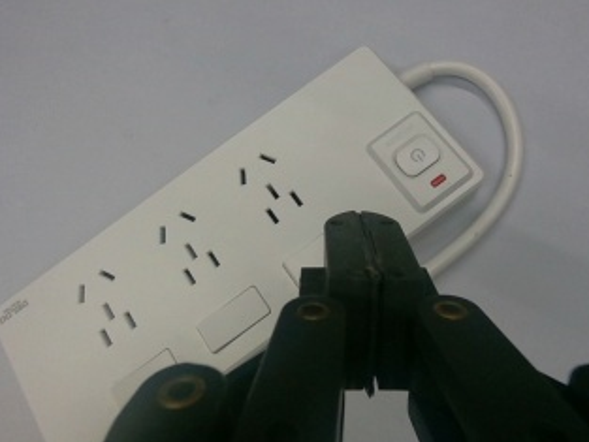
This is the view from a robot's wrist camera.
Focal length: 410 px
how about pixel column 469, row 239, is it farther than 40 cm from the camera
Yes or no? No.
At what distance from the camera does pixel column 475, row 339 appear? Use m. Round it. 0.06 m.
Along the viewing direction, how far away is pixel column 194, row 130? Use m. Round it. 0.22 m.
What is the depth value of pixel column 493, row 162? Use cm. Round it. 19 cm.
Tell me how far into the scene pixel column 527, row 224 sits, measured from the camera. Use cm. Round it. 18 cm.
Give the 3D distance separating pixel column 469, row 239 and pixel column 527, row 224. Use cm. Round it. 3 cm.
